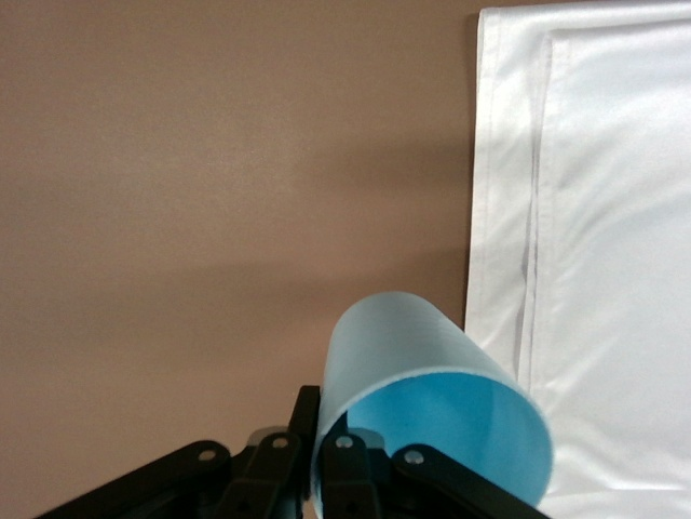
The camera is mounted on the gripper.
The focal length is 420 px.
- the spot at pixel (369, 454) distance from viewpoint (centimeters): 12
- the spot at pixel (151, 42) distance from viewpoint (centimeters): 27
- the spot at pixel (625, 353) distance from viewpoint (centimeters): 32
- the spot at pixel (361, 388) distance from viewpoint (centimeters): 13
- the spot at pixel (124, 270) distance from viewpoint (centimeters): 31
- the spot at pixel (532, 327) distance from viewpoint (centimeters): 31
